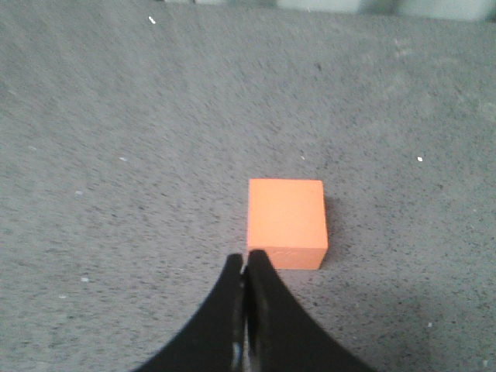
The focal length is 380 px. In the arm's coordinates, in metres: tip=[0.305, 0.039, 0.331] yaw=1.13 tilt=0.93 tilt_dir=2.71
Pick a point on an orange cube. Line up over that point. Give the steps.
Orange cube: pixel (286, 223)
Going straight down, the gripper lands at: (258, 370)
Gap right in the picture ≈ 0.025 m
Gap up in the picture ≈ 0.096 m
Picture right, in the arm's axes = (cos(yaw), sin(yaw)) = (cos(1.13), sin(1.13)) = (0.427, 0.904)
Picture up, in the arm's axes = (-sin(yaw), cos(yaw)) = (-0.904, 0.427)
Move = gap right · picture right + gap up · picture up = 0.025 · (0.427, 0.904) + 0.096 · (-0.904, 0.427) = (-0.076, 0.064) m
Target = tip + move = (0.305, 0.039) + (-0.076, 0.064) = (0.229, 0.103) m
Length of the move = √((-0.076)² + 0.064²) = 0.099 m
Lined up to begin with (within 0.02 m)? 0.099 ≥ 0.02, so no
